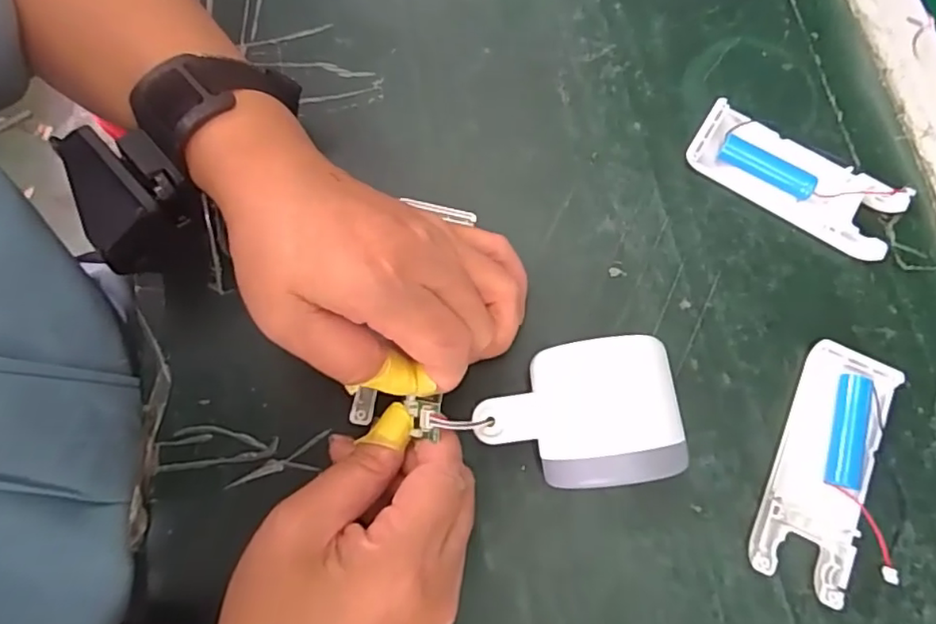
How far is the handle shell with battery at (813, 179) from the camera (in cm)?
30.3
